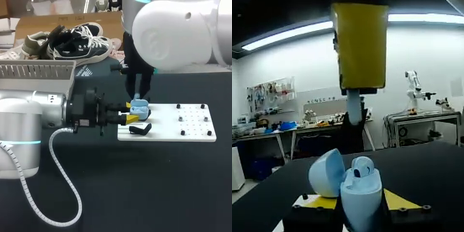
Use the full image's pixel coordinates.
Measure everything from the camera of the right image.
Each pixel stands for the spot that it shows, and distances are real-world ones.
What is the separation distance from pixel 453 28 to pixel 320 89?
118.80 inches

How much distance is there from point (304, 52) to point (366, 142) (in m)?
2.088

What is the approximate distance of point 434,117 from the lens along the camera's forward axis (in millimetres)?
2169

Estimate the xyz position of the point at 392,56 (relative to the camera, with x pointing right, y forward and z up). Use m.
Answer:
(0.804, 3.051, 1.094)

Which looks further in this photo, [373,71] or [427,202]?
[427,202]

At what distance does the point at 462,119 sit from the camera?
2799 mm

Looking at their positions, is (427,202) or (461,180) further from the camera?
(461,180)

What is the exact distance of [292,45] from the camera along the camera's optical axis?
10.824ft

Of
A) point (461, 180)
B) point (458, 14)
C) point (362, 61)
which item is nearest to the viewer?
point (362, 61)

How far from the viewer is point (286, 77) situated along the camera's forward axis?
3.294 metres

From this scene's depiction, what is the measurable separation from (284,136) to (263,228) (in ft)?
9.824

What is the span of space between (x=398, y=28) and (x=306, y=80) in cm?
203.5

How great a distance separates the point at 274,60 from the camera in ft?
10.954

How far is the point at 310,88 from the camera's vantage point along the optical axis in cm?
322.7

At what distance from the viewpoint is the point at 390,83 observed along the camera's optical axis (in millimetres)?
3049

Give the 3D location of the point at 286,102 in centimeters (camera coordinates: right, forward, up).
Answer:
(-117.3, 327.0, 27.2)

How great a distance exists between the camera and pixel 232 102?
10.641 feet
